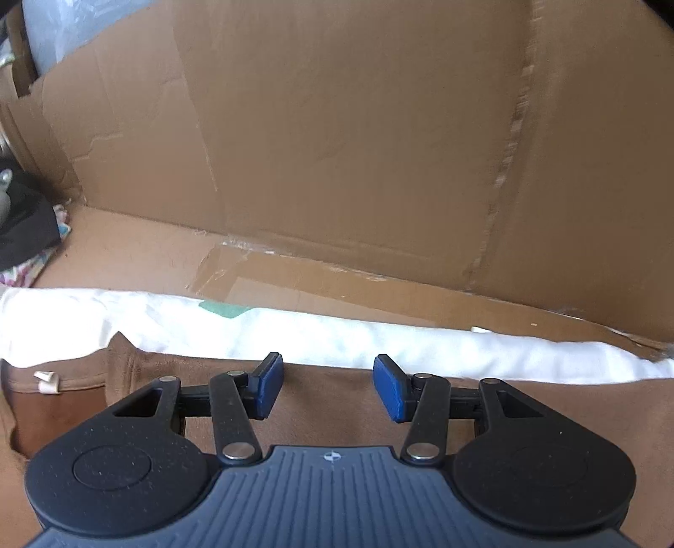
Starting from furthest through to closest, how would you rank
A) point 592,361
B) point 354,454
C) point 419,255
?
1. point 419,255
2. point 592,361
3. point 354,454

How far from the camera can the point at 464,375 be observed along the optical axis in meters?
0.14

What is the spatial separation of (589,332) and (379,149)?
7.43 inches

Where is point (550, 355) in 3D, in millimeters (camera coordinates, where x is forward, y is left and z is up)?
(138, -118, -39)

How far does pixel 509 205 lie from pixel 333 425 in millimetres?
143

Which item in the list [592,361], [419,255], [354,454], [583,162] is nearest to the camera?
[354,454]

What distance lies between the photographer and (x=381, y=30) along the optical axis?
0.11 m

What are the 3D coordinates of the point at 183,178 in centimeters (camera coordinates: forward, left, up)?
(23.7, 13.0, 9.0)

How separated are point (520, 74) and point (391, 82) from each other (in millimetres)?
63

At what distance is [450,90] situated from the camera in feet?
0.39

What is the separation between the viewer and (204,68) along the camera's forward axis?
0.15 metres

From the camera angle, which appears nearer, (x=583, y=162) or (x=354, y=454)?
(x=354, y=454)

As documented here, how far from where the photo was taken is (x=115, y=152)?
0.25 meters

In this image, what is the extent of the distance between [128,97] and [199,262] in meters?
0.17

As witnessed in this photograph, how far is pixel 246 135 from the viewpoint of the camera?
0.606 feet

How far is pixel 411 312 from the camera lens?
190mm

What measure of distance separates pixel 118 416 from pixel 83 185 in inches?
17.15

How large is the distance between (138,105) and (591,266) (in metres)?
0.36

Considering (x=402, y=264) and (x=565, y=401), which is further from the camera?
(x=402, y=264)

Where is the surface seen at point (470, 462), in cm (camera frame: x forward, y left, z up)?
(5.0, -2.7, -3.5)

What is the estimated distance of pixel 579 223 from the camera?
13.3cm

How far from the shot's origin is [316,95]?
0.485ft

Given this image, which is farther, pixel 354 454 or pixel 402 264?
pixel 402 264
